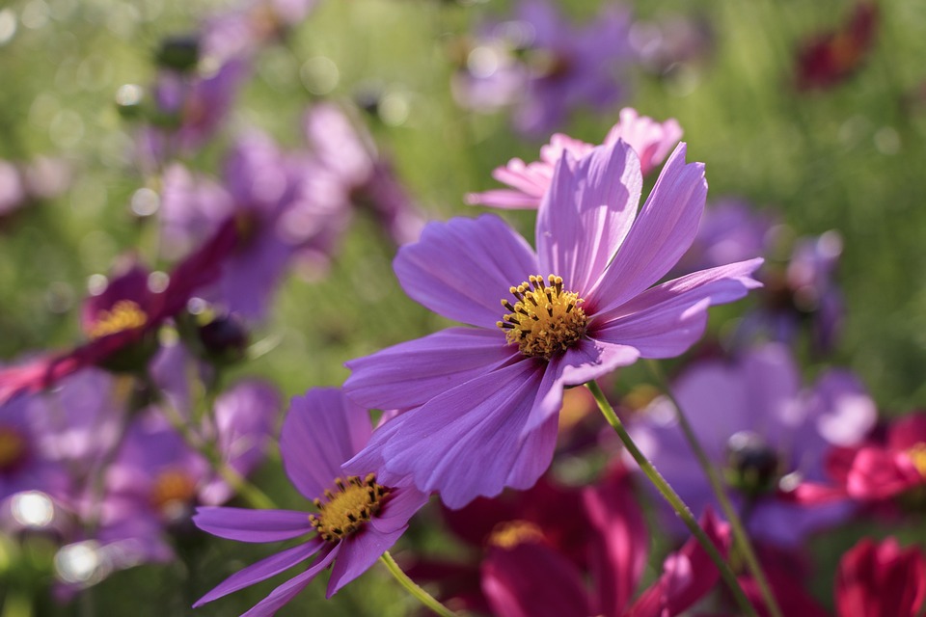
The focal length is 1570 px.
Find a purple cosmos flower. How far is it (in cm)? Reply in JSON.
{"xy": [535, 322], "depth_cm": 27.1}
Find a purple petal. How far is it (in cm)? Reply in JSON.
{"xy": [461, 436], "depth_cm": 24.8}
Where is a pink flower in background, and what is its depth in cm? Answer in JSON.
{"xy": [550, 153], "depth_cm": 29.3}
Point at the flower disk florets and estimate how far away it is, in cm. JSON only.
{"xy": [543, 317], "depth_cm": 27.2}
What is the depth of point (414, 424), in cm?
25.1
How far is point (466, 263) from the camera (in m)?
0.283
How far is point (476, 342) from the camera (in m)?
0.276
